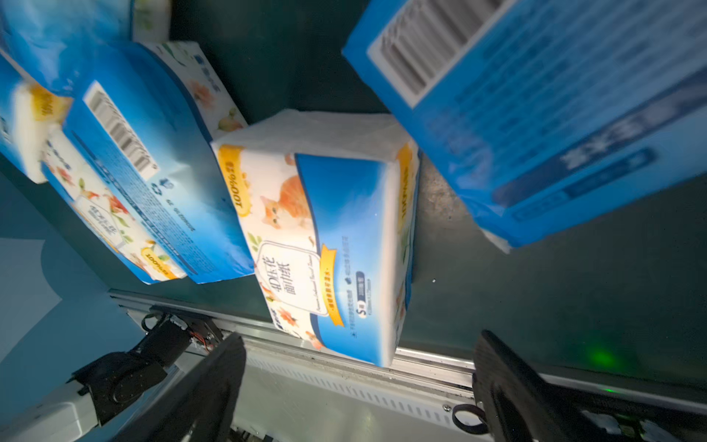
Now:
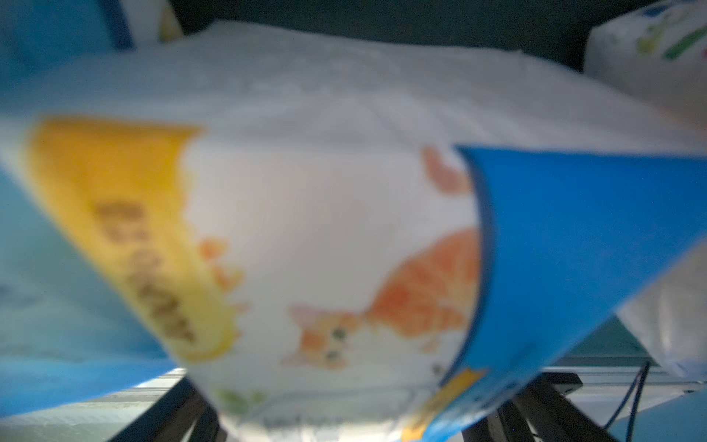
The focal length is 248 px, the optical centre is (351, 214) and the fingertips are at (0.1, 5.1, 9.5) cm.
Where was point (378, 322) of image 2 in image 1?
[283, 207]
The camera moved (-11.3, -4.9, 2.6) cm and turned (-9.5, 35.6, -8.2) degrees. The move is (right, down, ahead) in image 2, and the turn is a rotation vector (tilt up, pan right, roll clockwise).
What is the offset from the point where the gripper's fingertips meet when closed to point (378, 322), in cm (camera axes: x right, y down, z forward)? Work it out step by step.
Match in image 1: (283, 207)
Lens distortion: small
Corrected for the turn = (283, 207) rotated by (9.5, -35.6, 8.2) degrees = (46, 118)
Parallax in x = 46 - 378 = -332 px
Pixels from centre = 46 - 351 = -305 px
Depth = (focal length · move right - pixels from centre · move ahead) / parallax = (248 · (-11.3) - (-305) · 2.6) / (-332) = (-2802.4 - (-793)) / (-332) = -2009.4 / (-332) = 6.1 cm
Right of the camera = (x - centre x) · depth / focal length = (378 - 351) · 6.1 / 248 = 0.7 cm
Down from the camera = (y - centre y) · depth / focal length = (322 - 214) · 6.1 / 248 = 2.7 cm
From the fingertips = (right, down, depth) - fingertips = (0.7, 2.7, 6.1) - (0.1, 5.1, 9.5) = (0.6, -2.4, -3.4) cm
Would closing now pinch that exact spot? no
